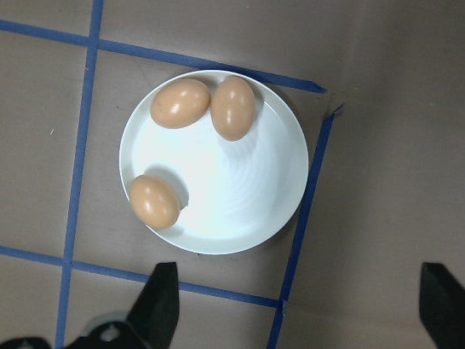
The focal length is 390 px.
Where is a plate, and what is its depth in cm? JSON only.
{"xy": [239, 189], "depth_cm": 40.2}
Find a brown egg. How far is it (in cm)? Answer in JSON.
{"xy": [152, 197], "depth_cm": 37.7}
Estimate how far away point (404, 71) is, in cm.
37.8
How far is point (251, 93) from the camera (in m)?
0.363
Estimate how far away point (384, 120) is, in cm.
38.8
